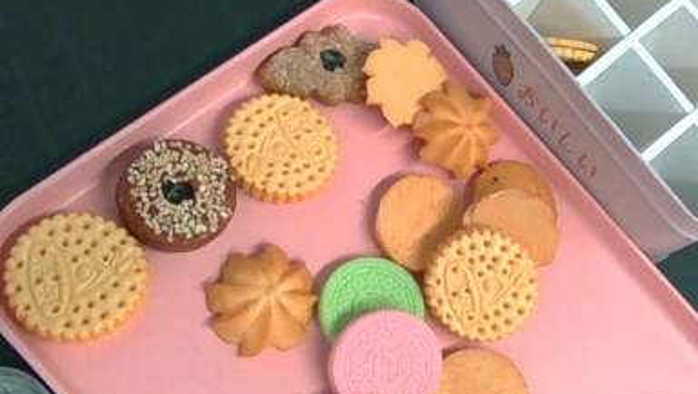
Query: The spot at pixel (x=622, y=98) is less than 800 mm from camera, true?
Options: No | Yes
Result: Yes
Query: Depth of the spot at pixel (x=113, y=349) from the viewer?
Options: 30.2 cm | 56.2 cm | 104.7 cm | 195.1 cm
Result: 30.2 cm
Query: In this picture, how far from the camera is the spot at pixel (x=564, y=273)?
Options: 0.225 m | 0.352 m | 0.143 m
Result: 0.352 m
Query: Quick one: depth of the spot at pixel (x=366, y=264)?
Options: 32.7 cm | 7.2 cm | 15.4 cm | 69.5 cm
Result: 32.7 cm
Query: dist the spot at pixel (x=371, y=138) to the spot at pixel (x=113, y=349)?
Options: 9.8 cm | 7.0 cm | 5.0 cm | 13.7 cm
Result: 13.7 cm
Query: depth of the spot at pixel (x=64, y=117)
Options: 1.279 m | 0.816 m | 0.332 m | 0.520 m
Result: 0.332 m
